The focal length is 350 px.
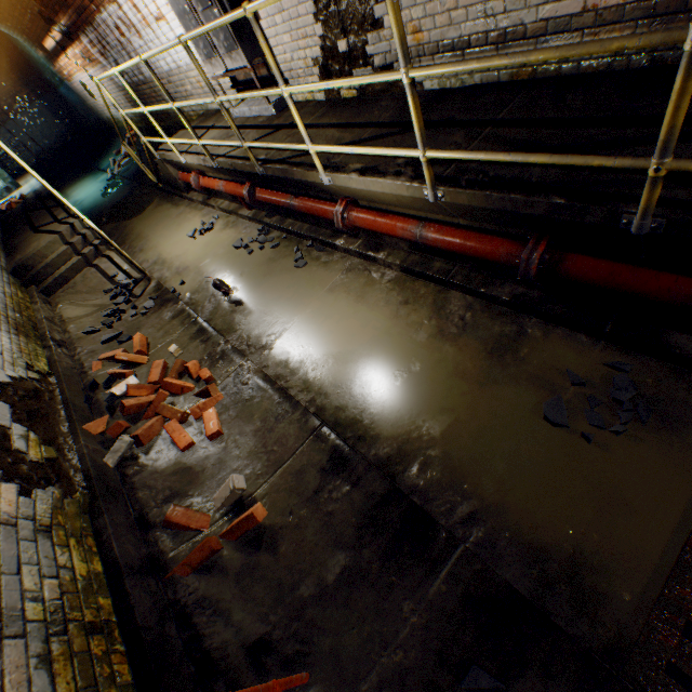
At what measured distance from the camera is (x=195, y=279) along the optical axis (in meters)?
5.16

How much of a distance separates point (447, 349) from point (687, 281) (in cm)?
144

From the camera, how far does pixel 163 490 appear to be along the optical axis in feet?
8.46

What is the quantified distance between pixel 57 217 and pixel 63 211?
0.74 feet

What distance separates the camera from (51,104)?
15266 millimetres

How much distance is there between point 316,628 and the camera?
1846 millimetres

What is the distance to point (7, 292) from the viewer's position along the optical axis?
15.5 ft

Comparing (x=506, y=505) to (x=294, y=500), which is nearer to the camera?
(x=506, y=505)

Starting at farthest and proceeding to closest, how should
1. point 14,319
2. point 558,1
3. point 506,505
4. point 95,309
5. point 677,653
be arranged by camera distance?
point 95,309 → point 14,319 → point 558,1 → point 506,505 → point 677,653

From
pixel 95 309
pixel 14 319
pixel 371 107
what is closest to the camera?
pixel 371 107

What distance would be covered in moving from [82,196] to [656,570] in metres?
15.4

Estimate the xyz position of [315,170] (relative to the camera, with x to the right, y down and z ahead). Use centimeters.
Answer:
(-30, -172, 339)

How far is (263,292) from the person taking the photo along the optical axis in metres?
4.29

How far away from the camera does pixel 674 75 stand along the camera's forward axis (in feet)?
7.13

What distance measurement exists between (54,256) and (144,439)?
475cm

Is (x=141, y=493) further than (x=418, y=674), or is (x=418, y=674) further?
(x=141, y=493)

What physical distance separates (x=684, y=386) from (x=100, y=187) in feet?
48.0

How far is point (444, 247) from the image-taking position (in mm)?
2883

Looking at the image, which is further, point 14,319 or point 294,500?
point 14,319

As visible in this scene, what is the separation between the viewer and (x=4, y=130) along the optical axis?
48.4 ft

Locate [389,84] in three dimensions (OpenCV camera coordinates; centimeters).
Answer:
(47, -280, 371)

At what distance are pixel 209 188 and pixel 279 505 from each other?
596cm

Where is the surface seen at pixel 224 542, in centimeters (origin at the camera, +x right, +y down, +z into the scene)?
(-79, 128, 226)
